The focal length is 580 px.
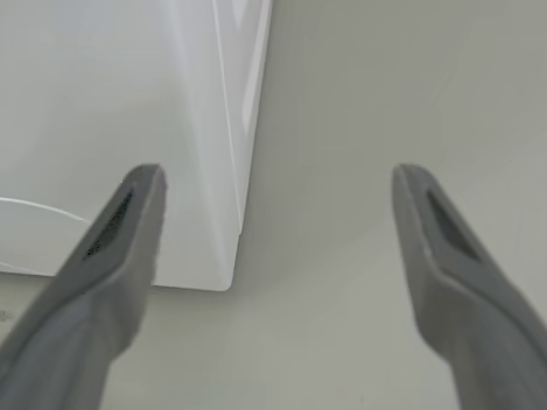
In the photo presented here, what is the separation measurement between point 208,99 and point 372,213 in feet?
0.792

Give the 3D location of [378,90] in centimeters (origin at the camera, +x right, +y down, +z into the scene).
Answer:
(9.8, -10.9, 53.4)

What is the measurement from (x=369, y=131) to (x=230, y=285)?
19.8 cm

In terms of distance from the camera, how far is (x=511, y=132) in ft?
1.641

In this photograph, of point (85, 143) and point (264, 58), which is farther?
point (264, 58)

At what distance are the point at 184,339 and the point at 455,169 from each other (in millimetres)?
257

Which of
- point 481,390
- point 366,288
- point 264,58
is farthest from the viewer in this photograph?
point 264,58

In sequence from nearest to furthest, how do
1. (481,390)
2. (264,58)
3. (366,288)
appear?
(481,390)
(366,288)
(264,58)

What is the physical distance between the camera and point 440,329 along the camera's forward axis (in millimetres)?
88

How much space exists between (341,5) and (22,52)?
45.6cm

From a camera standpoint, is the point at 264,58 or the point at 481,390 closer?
the point at 481,390

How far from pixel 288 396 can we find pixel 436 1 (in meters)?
0.432

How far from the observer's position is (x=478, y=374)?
0.252ft

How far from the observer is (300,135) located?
50.9cm

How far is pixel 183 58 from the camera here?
210 mm

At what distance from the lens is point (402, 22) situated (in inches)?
22.89

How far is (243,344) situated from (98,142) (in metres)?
0.207

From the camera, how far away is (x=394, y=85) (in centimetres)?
53.5

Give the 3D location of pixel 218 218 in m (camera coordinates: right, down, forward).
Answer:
(-0.031, 0.007, 0.320)

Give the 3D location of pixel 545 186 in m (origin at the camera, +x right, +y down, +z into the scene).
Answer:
(0.221, -0.015, 0.470)

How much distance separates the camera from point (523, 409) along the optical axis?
0.229 feet

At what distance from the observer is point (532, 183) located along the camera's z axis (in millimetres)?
472
